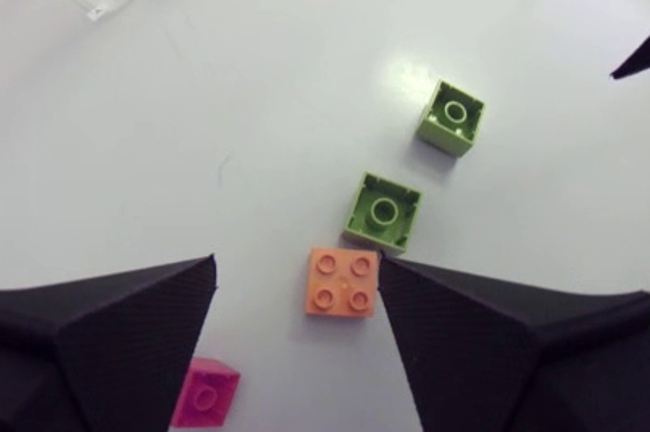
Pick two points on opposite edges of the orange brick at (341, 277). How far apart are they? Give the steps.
Physical size ≈ 3.2 cm
Edges: (340, 317), (343, 249)
Size in pixels = √((343 - 340)² + (317 - 249)²) = 68 px
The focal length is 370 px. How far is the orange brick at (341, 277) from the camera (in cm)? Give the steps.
Distance = focal length × physical size / size in pixels = 370 × 3.2 / 68 = 17.4 cm
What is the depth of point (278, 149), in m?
0.207
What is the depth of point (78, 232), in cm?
19.0
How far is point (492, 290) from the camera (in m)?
0.061
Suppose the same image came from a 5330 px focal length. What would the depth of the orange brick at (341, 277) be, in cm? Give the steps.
Distance = focal length × physical size / size in pixels = 5330 × 3.2 / 68 = 250.8 cm
